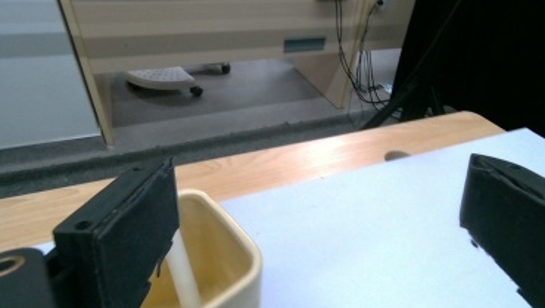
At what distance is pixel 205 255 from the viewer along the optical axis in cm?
24.1

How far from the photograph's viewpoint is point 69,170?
1.268 metres

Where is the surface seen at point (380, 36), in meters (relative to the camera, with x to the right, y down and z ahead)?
(0.540, -0.587, 1.562)

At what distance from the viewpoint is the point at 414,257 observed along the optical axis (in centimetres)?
31.2

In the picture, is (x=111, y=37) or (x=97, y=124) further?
(x=97, y=124)

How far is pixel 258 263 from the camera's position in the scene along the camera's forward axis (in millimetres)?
173

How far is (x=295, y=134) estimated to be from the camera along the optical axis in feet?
5.071

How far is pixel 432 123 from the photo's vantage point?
0.552 m

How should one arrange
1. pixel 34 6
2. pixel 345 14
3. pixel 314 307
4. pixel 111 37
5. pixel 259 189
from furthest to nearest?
1. pixel 345 14
2. pixel 111 37
3. pixel 34 6
4. pixel 259 189
5. pixel 314 307

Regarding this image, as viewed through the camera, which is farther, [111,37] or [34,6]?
[111,37]

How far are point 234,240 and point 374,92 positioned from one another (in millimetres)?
1863

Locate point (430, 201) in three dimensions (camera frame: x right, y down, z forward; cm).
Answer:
(18.9, 5.6, 37.4)

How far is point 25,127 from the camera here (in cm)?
121.3

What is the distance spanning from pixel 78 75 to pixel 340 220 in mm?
1180

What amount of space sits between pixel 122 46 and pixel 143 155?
437 millimetres

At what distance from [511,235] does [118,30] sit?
4.313 ft

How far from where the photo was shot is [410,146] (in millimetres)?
490
